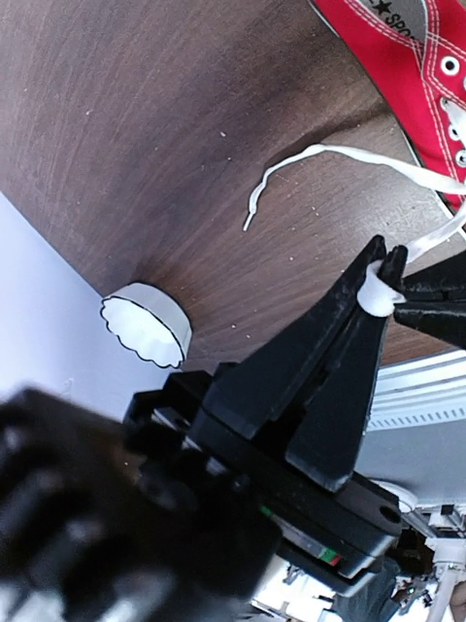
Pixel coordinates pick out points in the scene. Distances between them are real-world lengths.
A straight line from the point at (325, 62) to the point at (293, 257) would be 17.2cm long.
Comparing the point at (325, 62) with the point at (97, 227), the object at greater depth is the point at (97, 227).
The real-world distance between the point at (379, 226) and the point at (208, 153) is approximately 15.2cm.
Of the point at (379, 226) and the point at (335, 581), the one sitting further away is the point at (379, 226).
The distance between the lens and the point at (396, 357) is 32.1cm.
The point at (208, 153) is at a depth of 25.7cm.
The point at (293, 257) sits 29.6cm from the camera.
